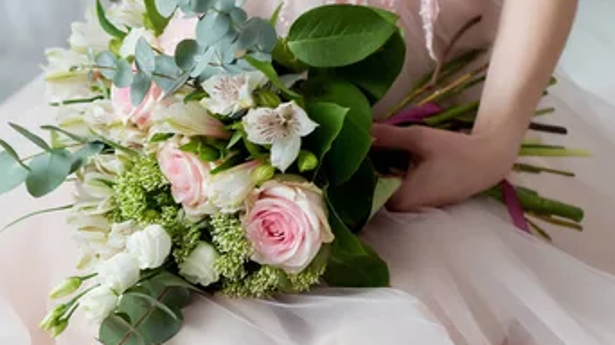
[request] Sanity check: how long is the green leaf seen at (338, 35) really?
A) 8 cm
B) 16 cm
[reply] A
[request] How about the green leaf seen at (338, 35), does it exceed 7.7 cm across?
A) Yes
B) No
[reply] B
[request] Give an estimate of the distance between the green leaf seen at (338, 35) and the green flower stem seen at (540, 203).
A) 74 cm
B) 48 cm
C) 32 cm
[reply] C
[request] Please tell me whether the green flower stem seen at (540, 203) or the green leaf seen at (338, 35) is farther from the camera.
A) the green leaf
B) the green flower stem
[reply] B
